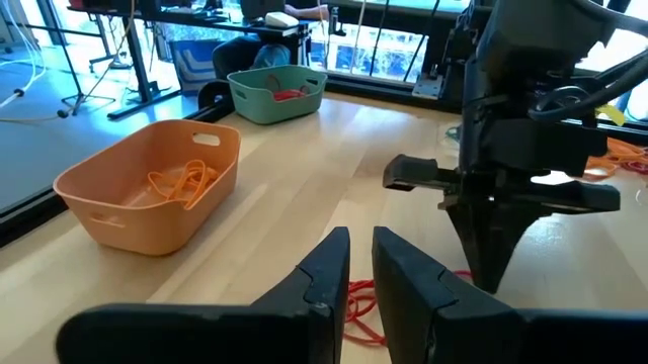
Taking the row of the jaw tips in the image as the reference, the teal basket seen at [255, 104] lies above it.
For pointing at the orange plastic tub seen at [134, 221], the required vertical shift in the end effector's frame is down.
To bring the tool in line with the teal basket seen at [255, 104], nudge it left.
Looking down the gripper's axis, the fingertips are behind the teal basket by 40.7 cm.
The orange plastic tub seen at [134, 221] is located 19.8 cm from the end effector's fingertips.
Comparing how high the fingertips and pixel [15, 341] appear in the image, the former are higher.
